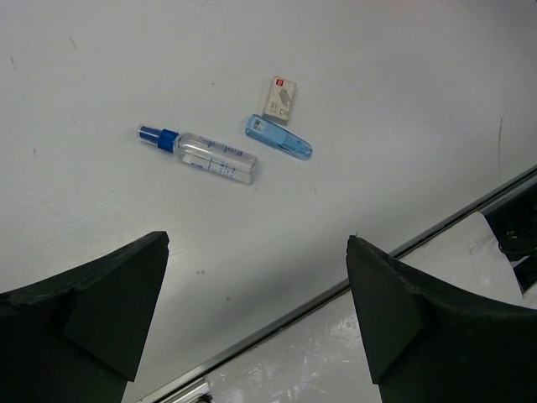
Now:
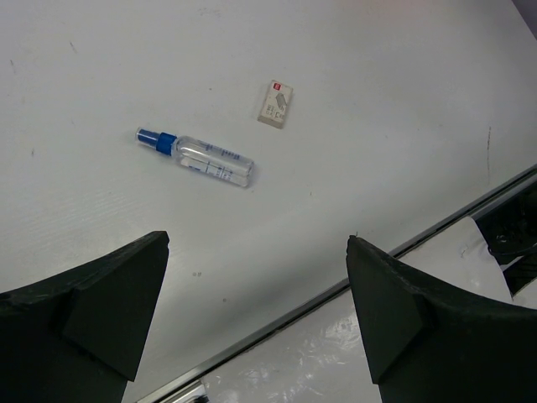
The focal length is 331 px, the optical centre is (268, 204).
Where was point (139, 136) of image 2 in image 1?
[141, 133]
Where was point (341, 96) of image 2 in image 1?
[346, 89]
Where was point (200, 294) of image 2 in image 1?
[204, 292]
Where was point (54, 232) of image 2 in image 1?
[57, 230]
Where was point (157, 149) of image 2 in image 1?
[159, 146]
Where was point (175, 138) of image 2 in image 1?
[177, 135]
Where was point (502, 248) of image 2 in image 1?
[513, 244]
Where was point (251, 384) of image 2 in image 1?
[255, 382]
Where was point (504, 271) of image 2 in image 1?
[515, 267]
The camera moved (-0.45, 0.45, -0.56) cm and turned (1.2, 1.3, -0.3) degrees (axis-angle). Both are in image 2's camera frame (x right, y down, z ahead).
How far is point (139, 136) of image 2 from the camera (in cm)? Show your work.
In image 1: (141, 133)
Lens distortion: small
With the camera's turn undone = (141, 133) rotated by (-1.2, -1.3, 0.3) degrees = (133, 139)
Shift in x = 133 − 139 = -6 px, too small to triangulate
Estimated depth ≈ 34.9 cm
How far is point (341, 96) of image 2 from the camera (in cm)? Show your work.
In image 1: (346, 89)
Lens distortion: small
With the camera's turn undone = (346, 89) rotated by (-1.2, -1.3, 0.3) degrees = (338, 98)
Shift in x = 338 − 341 = -3 px, too small to triangulate
Estimated depth ≈ 44.8 cm
